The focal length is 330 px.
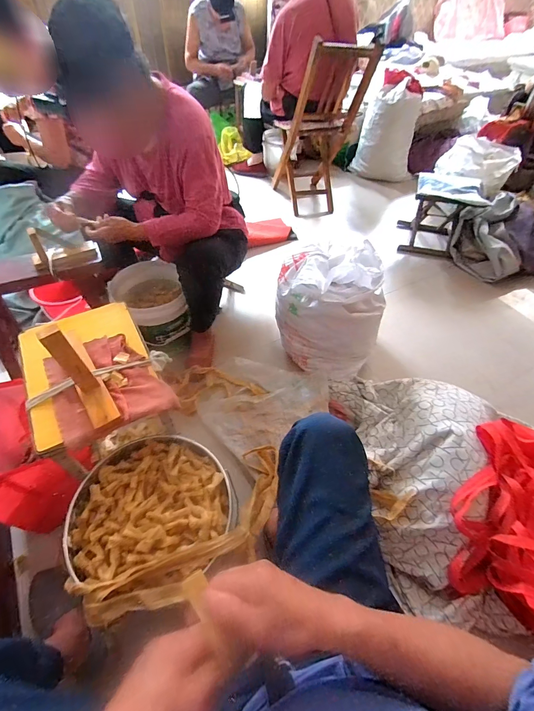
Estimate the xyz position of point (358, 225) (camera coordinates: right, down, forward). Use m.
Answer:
(0.632, -0.901, 2.295)

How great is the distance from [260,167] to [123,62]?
1.61 meters

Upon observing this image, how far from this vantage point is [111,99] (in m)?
0.94

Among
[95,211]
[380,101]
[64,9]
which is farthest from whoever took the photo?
[380,101]

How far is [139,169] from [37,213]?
53.7 cm

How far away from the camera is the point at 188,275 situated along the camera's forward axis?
1017 mm

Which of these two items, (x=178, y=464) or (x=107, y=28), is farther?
(x=107, y=28)

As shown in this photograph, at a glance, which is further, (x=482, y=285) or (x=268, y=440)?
(x=482, y=285)

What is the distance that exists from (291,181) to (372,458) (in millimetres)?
1667

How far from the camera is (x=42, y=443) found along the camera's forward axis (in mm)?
567

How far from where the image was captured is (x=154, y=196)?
1021 millimetres

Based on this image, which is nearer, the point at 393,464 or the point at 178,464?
the point at 178,464

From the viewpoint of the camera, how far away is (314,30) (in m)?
1.51

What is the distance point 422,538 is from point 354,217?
6.691 ft

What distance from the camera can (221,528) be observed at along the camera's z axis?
592mm

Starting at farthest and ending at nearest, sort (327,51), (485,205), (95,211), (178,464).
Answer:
(485,205) > (327,51) > (95,211) > (178,464)

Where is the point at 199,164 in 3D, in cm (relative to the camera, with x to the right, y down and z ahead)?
(-18.6, -52.7, 91.7)

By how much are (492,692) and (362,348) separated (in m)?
0.92

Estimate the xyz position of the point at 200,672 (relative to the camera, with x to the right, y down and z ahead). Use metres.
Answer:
(-0.057, 0.270, 0.282)

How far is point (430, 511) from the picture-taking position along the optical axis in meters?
0.79

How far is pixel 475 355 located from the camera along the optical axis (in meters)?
1.80

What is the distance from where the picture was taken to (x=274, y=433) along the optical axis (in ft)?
3.38

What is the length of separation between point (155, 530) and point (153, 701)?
316mm
